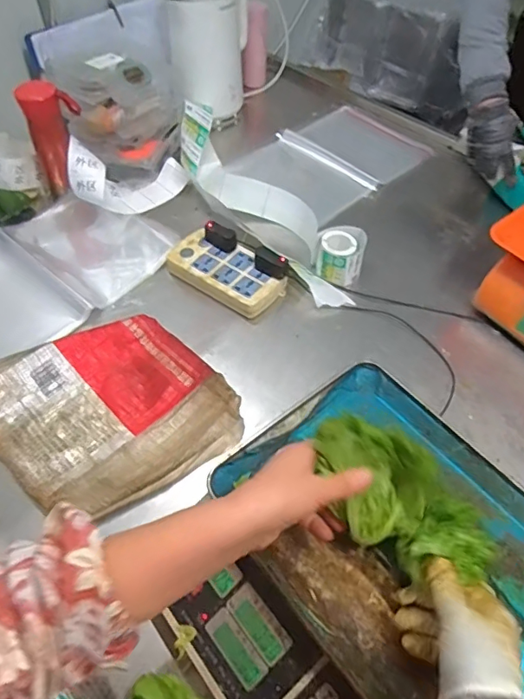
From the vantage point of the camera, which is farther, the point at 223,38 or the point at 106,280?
the point at 223,38

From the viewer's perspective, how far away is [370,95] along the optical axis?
1324mm

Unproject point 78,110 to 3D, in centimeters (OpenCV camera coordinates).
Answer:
(-29.3, -38.2, 78.6)

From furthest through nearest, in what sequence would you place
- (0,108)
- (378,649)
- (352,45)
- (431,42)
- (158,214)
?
(352,45) → (431,42) → (0,108) → (158,214) → (378,649)

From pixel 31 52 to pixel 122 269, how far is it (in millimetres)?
419

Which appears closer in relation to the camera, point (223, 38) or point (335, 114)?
point (223, 38)

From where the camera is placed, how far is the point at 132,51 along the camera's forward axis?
0.96 metres

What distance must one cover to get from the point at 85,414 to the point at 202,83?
0.72m

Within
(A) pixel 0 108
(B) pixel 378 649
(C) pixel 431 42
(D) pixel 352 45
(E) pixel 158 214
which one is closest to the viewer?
(B) pixel 378 649

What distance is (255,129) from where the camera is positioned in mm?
1182

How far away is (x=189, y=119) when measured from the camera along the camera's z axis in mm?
906

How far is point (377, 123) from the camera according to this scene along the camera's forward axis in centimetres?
105.7

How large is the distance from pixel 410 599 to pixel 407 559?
3.5 centimetres

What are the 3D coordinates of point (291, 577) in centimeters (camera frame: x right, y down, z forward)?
(2.6, 19.9, 44.6)

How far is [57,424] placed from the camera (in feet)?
2.07

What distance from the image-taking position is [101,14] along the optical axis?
2.859 ft

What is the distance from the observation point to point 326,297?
76.9 cm

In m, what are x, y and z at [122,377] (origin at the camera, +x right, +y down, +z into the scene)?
(-0.189, 0.037, 0.681)

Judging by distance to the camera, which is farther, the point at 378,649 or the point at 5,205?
the point at 5,205

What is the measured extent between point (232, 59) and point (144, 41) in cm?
17.8

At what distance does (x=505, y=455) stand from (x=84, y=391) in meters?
0.54

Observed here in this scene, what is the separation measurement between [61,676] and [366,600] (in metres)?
0.25

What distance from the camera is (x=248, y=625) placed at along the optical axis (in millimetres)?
462
